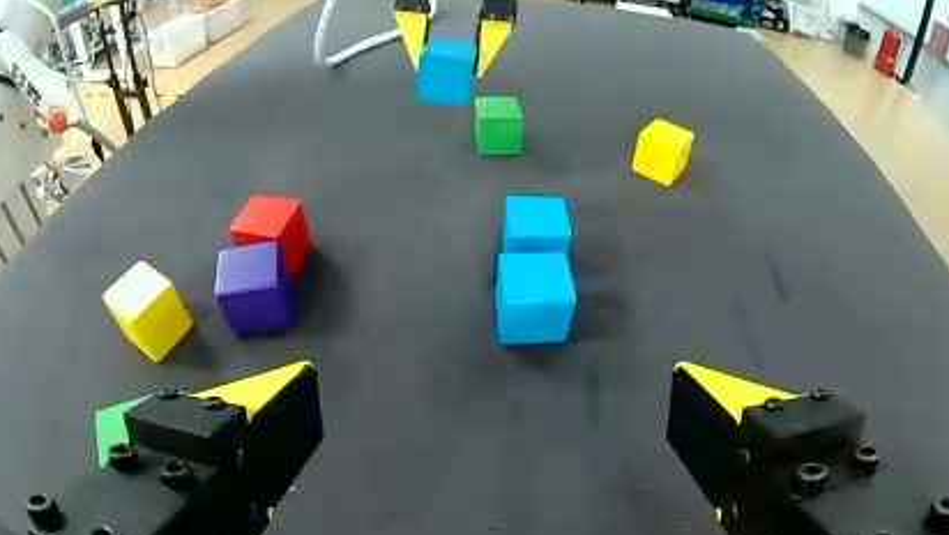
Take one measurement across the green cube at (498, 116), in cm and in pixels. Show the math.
True size ≈ 4.2 cm
Edges: (498, 95), (498, 155)
Size in pixels = 155 − 95 = 60 px
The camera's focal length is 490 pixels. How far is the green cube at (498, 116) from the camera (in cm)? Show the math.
Distance = focal length × true size ÷ size in pixels = 490 × 4.2 ÷ 60 = 34.3 cm
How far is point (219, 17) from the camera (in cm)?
268.9
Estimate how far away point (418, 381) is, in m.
0.192
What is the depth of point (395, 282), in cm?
23.5
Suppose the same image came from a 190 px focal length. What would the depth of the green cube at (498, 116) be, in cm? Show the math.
Distance = focal length × true size ÷ size in pixels = 190 × 4.2 ÷ 60 = 13.3 cm
